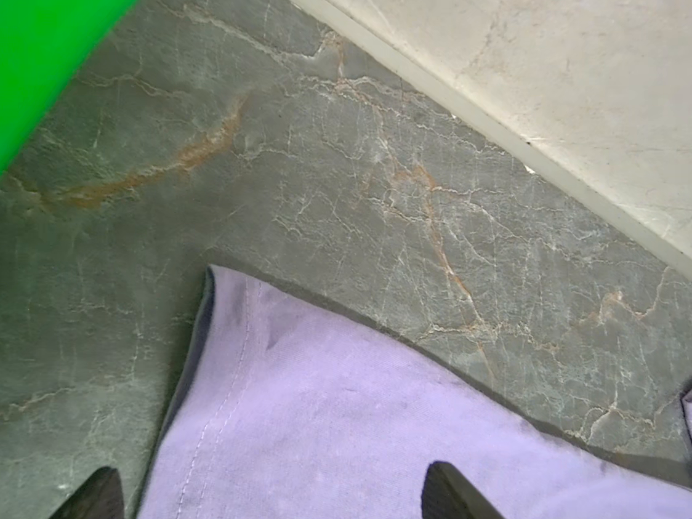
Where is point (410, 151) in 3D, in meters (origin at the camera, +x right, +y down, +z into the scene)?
(0.029, -0.049, 0.210)

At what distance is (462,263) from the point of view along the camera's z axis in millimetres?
222

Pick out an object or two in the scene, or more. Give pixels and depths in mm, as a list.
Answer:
- stitched hem [194,470]: 132 mm

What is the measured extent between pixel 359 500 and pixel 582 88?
0.261 meters

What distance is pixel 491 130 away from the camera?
249 mm

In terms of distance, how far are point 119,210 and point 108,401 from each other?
5.8 cm

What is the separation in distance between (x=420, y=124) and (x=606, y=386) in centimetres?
19.3

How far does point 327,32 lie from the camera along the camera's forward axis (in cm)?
18.9

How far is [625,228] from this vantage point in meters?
0.323

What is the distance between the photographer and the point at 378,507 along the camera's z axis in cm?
17.4

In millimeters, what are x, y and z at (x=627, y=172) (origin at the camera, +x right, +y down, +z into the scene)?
(196, -58, 337)

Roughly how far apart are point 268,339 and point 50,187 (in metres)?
0.088

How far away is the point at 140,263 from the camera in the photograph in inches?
5.08

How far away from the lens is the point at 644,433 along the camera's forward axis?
0.302 meters

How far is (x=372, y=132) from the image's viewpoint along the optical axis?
197mm

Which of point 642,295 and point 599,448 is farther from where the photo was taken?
point 642,295

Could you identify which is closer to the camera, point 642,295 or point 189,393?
point 189,393

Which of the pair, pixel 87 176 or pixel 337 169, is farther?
pixel 337 169
